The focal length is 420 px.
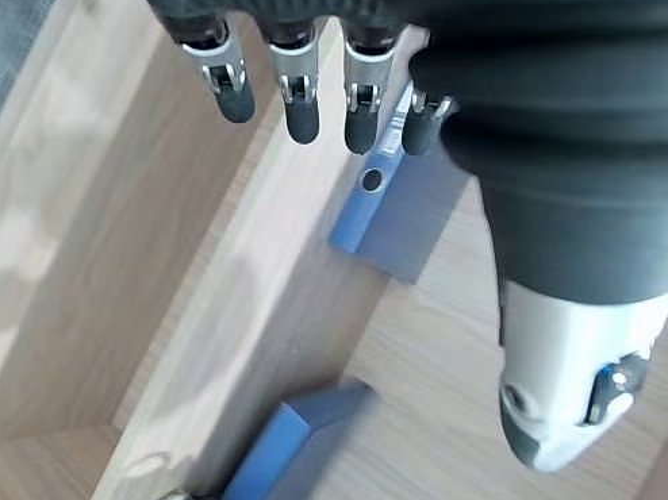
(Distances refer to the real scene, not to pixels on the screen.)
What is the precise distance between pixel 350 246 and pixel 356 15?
34.1 centimetres

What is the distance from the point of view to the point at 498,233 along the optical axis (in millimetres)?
70

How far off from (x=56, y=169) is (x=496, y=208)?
2.114 feet

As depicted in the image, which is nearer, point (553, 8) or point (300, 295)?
point (553, 8)

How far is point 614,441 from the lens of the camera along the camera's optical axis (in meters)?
0.458

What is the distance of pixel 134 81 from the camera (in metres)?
0.602

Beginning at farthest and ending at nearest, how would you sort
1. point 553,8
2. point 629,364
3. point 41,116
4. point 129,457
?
point 41,116, point 129,457, point 629,364, point 553,8

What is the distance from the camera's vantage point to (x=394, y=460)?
1.865 feet

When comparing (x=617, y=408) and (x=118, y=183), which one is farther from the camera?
(x=118, y=183)

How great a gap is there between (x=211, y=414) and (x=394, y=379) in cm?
29.2

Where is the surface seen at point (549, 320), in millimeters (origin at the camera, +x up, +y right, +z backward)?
(-12, 35, -69)

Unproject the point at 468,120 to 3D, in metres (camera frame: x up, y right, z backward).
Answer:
(0.020, 0.020, -0.064)

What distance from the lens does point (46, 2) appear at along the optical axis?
0.539 meters

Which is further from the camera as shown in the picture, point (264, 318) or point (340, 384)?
point (340, 384)

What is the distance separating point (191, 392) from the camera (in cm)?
34.3

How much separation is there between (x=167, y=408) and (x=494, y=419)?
39.7 centimetres

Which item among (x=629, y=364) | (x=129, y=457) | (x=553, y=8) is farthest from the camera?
(x=129, y=457)

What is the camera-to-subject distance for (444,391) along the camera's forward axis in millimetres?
562

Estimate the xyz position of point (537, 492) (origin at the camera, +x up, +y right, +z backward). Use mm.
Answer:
(-278, 232, -482)

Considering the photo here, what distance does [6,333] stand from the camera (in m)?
0.578

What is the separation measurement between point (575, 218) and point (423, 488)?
586 mm

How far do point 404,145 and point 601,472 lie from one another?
0.473 metres

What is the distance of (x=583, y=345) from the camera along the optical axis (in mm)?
68
